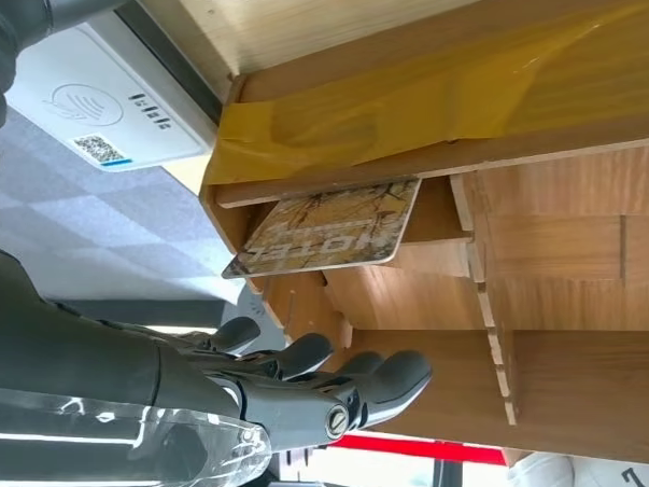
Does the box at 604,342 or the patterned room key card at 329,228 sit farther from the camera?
the box
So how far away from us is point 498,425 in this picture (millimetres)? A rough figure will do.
approximately 242 mm
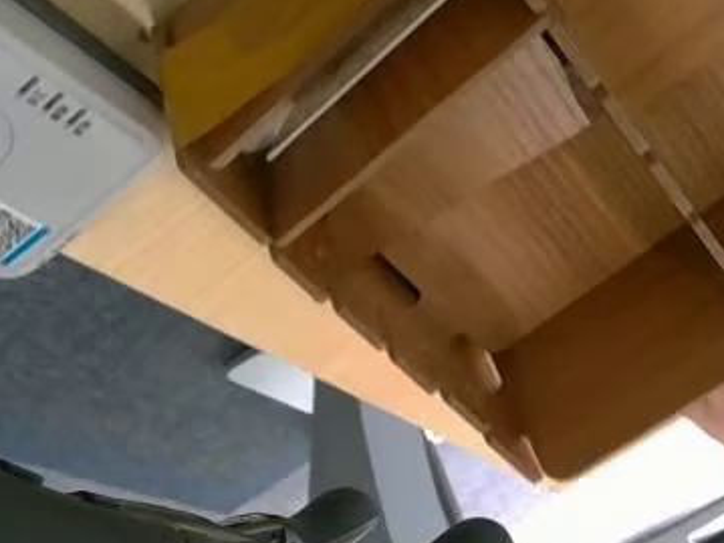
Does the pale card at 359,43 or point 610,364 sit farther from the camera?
point 610,364
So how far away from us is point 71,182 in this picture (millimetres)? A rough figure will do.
approximately 293 mm
